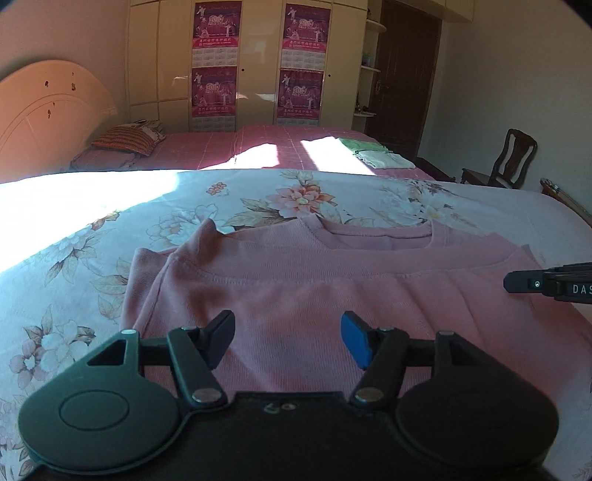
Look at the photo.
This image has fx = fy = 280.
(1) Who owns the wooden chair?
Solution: I can't tell from the photo who owns the chair.
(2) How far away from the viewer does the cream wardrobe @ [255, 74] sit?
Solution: about 1996 mm
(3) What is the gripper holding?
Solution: The gripper doesn't appear to be holding anything.
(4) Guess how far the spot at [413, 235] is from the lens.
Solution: about 333 mm
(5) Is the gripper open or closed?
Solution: It is open.
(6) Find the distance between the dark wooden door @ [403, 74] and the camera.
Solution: about 2530 mm
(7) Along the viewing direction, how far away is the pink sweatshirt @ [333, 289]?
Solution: about 244 mm
